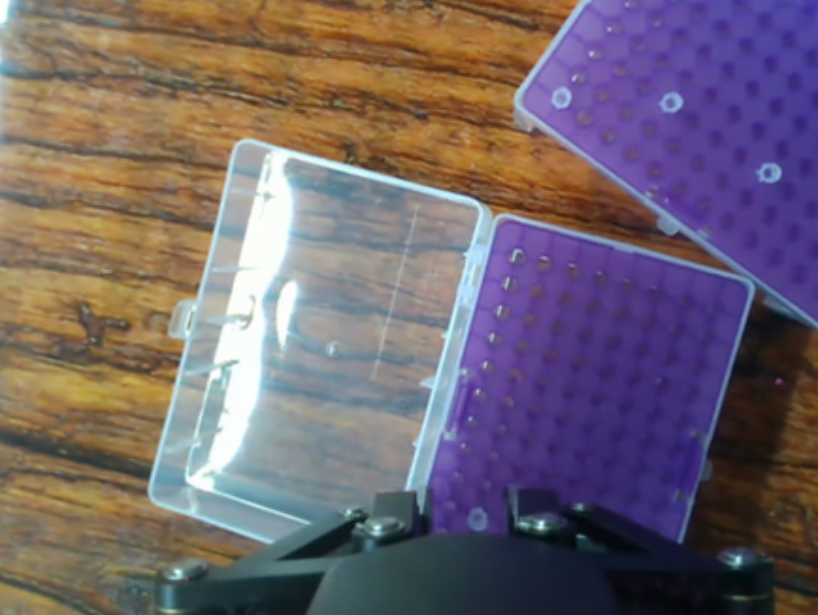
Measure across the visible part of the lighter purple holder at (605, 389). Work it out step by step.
True size ≈ 7.9 cm
Opposite edges: (459, 369), (711, 435)
Apparent size = √((711 - 459)² + (435 - 369)²) = 260 px
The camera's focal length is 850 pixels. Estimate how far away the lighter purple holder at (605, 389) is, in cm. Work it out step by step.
Distance = focal length · true size / apparent size = 850 · 7.9 / 260 = 25.8 cm
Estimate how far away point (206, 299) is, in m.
0.299
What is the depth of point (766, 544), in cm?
30.7
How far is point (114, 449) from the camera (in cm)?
30.4
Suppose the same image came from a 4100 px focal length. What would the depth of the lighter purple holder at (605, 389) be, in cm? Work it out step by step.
Distance = focal length · true size / apparent size = 4100 · 7.9 / 260 = 124.6 cm
